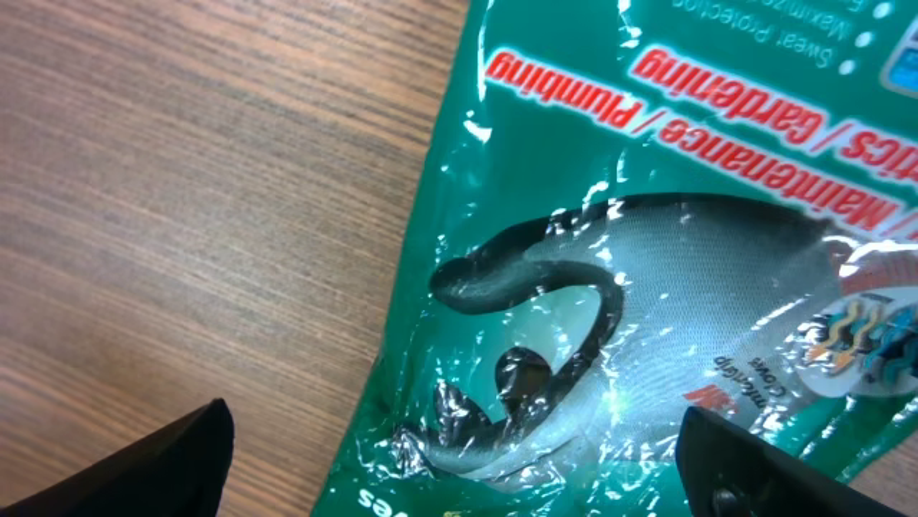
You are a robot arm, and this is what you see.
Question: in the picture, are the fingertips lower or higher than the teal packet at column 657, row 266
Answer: Lower

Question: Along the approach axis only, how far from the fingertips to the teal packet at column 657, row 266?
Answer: About 27mm

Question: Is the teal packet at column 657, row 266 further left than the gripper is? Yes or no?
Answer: No

